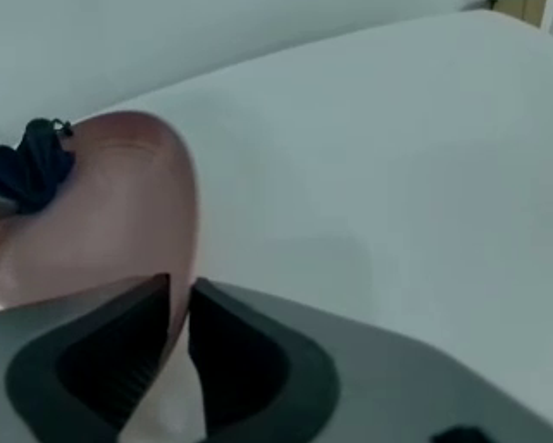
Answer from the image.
The camera sees the cloth @ [28, 162] at a depth of 13.9 centimetres.
The camera sees the point at [364, 259] at a depth of 22.3 centimetres.
The camera sees the point at [40, 21] at a depth of 17.7 centimetres.
The camera sees the point at [319, 209] at a depth of 23.2 centimetres.
The camera sees the point at [391, 200] at a depth of 23.4 centimetres.
The camera sees the point at [405, 250] at a depth of 22.7 centimetres.
Relative to the camera, the point at [397, 64] sits at a depth of 27.0 centimetres.
